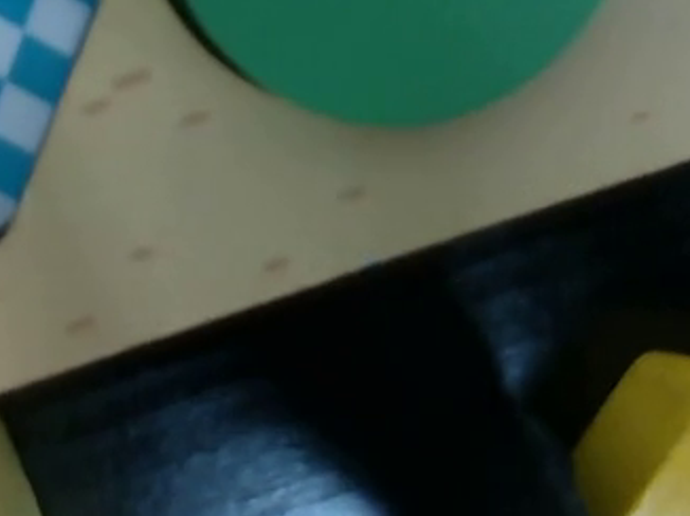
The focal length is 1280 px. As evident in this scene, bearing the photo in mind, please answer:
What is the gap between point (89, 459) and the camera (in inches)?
4.34

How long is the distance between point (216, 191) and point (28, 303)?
0.02 meters

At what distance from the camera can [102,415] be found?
0.11 meters

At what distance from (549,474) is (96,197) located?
1.61 inches

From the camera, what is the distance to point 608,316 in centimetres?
11.5

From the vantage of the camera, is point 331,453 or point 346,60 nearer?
point 346,60

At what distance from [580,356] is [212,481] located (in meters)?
0.03

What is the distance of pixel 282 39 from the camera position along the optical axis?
0.292 ft

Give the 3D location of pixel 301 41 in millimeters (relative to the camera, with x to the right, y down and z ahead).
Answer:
(-3, -15, 89)

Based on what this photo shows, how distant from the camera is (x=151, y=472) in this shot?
4.41 inches

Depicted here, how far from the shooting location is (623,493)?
109 millimetres

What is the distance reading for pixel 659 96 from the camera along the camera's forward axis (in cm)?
10.2

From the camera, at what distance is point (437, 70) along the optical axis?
9.2 cm

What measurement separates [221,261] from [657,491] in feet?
0.13

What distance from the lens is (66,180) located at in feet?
0.32

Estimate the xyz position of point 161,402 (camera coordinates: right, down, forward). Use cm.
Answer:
(-1.6, 1.2, 11.0)

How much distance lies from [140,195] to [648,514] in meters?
0.05

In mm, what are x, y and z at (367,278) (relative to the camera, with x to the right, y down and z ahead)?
(2, 2, 109)
